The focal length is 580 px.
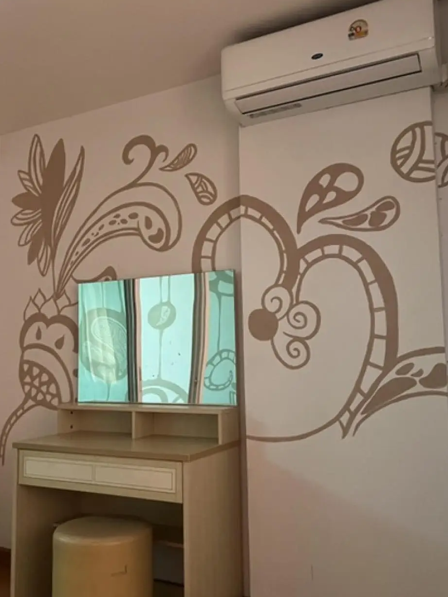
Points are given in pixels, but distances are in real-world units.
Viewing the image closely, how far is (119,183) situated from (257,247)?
94 cm

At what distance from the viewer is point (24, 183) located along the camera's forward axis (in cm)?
336

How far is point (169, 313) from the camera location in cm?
279

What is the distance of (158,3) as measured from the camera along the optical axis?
2221 millimetres

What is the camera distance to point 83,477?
2367 millimetres

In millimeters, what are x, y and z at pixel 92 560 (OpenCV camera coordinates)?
(-494, 982, 2165)

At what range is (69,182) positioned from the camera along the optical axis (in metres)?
3.20

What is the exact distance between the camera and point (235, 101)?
94.1 inches

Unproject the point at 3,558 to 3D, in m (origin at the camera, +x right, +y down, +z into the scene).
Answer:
(-1.21, 1.43, 3.15)

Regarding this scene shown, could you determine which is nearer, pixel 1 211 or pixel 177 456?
pixel 177 456

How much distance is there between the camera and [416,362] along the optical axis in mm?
2211

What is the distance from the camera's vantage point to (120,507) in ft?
9.43

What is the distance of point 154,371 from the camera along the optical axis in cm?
280

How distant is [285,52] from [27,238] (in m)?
1.83

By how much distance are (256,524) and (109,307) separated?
4.17 feet

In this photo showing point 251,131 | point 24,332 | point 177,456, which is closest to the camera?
point 177,456

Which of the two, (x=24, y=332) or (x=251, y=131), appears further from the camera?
(x=24, y=332)

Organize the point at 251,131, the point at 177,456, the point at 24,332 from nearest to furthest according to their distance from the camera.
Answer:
the point at 177,456
the point at 251,131
the point at 24,332

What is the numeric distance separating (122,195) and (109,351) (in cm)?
82

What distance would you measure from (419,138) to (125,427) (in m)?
1.86

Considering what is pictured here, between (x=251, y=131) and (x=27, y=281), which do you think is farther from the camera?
(x=27, y=281)

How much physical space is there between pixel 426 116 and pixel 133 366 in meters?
1.71

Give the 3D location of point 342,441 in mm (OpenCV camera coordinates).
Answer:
(462, 561, 2311)
